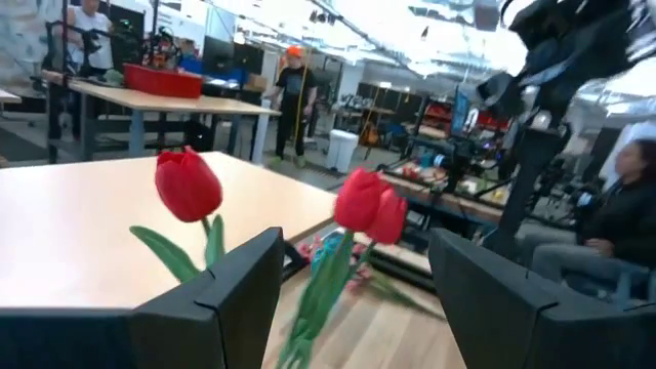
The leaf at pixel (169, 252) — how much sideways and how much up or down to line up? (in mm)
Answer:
107 mm to the left, 50 mm down
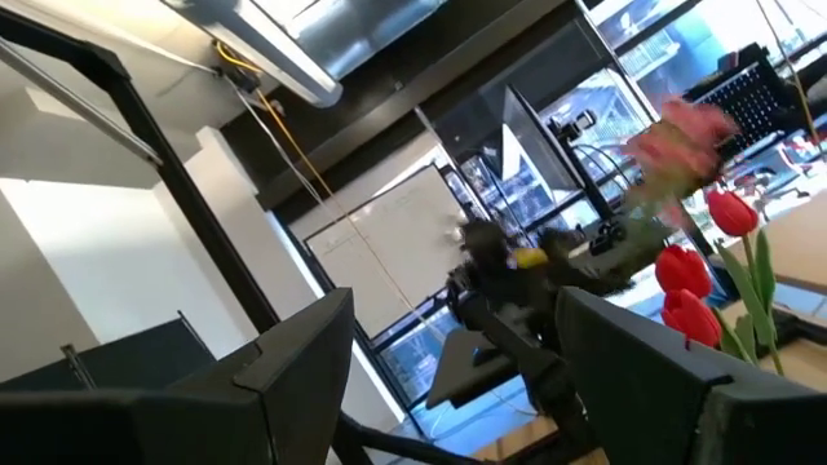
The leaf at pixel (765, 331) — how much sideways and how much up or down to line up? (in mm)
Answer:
303 mm to the right, 161 mm down
